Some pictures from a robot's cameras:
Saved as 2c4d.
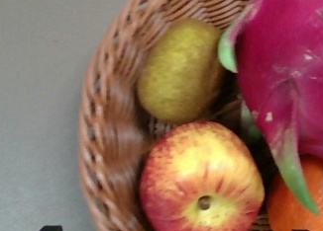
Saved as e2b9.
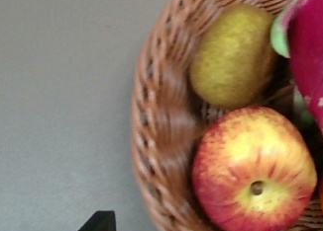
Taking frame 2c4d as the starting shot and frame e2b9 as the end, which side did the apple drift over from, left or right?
Left
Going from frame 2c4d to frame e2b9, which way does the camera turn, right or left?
Left
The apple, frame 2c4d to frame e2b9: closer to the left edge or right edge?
Right edge
